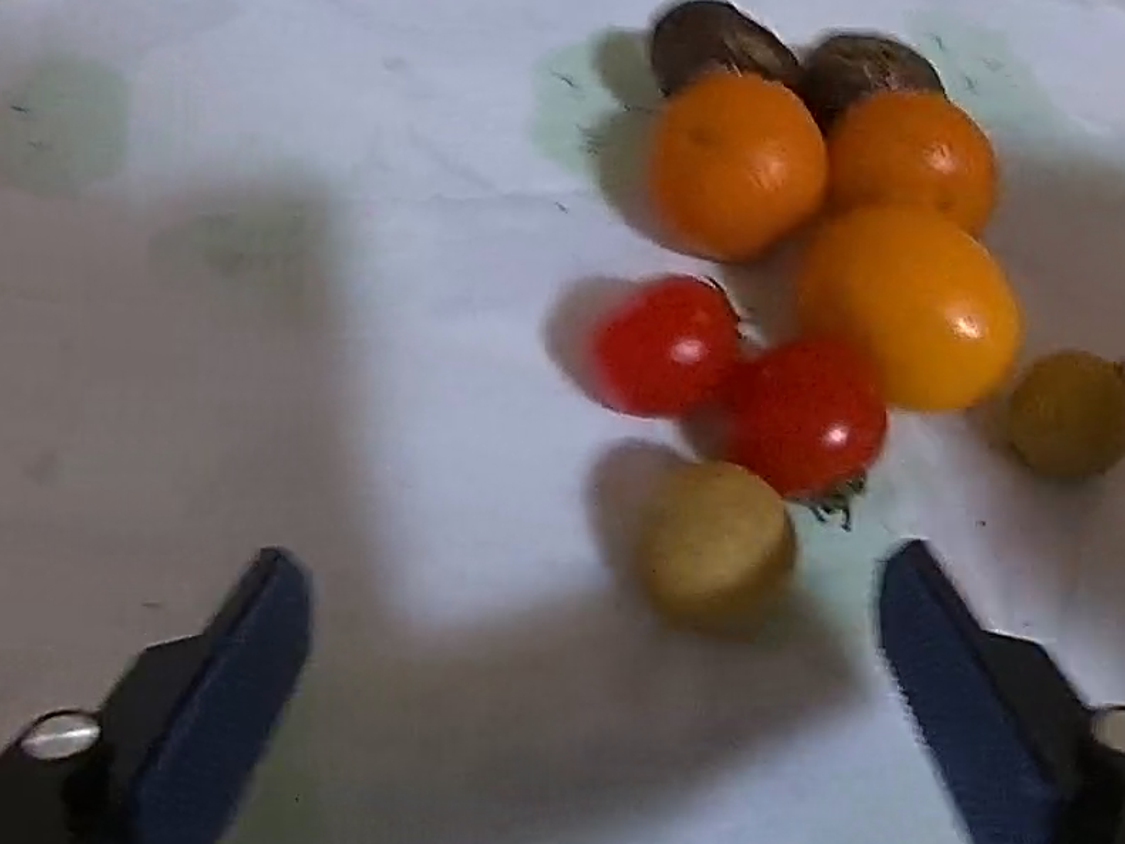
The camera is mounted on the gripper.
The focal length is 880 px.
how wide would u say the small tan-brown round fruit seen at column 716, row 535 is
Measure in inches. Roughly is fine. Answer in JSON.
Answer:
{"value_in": 1}
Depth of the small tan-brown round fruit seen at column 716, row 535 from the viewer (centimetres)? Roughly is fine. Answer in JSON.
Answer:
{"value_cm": 13}
